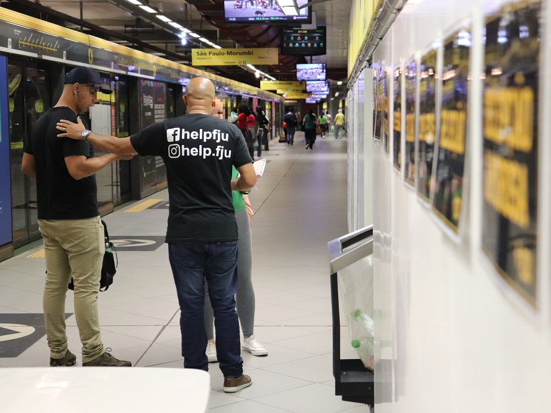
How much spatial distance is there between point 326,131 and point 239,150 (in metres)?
44.4

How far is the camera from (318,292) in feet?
19.3

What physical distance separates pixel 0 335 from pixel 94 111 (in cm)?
585

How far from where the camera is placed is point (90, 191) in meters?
3.79

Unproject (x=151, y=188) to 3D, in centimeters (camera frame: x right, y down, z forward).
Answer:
(-237, -35, 1351)

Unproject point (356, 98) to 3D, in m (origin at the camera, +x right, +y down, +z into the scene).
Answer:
(0.67, -0.90, 5.81)

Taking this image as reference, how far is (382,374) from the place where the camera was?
220cm

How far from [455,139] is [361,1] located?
612 cm

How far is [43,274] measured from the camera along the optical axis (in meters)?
6.44

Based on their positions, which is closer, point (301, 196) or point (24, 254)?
point (24, 254)

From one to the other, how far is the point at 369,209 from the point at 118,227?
562 centimetres

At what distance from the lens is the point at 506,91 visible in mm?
703

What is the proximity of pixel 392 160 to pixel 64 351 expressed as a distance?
8.97 feet

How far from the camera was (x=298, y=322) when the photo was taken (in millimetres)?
5018

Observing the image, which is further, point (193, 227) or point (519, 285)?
point (193, 227)

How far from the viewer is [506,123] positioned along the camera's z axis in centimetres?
71

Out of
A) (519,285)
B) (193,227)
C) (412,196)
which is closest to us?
(519,285)

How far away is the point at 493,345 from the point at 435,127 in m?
0.47

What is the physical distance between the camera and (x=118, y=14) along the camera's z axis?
19.5 meters

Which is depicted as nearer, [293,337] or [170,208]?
[170,208]

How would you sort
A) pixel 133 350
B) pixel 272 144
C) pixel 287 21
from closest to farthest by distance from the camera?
pixel 133 350 → pixel 287 21 → pixel 272 144

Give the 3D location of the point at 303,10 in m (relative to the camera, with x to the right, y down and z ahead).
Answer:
(0.41, -2.87, 10.27)

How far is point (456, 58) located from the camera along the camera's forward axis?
0.96 meters
